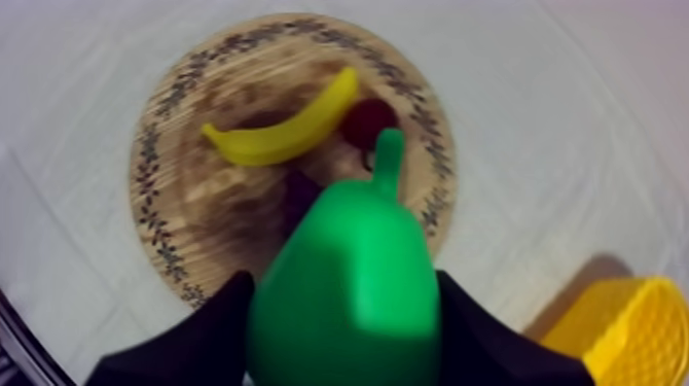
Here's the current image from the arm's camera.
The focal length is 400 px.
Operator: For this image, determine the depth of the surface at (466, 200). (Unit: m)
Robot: 0.381 m
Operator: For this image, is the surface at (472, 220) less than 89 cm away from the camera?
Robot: yes
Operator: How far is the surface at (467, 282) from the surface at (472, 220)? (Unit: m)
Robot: 0.062 m
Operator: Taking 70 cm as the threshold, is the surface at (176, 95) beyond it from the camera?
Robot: no
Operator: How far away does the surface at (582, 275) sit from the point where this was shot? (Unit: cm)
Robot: 39.6 cm
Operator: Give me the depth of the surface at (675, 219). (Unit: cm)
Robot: 42.2 cm
